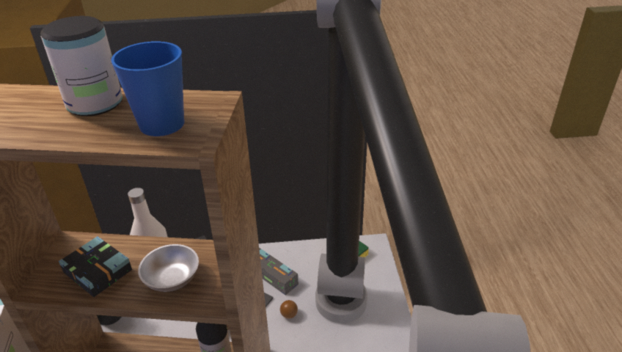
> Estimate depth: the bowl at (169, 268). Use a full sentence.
The bowl at (169, 268) appears at a camera distance of 34.2in.
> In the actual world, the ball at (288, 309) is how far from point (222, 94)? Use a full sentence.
A string stretched from the ball at (288, 309) to point (222, 94) would measure 22.8in.
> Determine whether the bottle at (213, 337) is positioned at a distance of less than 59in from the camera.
Yes.
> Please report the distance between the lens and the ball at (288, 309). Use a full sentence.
In camera coordinates, the ball at (288, 309) has a depth of 45.1in.
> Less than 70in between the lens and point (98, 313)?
Yes.
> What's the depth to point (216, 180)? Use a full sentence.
The camera depth at point (216, 180) is 24.9in.
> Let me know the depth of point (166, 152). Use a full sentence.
The image puts point (166, 152) at a depth of 24.6in.
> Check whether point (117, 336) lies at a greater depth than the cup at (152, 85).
Yes.
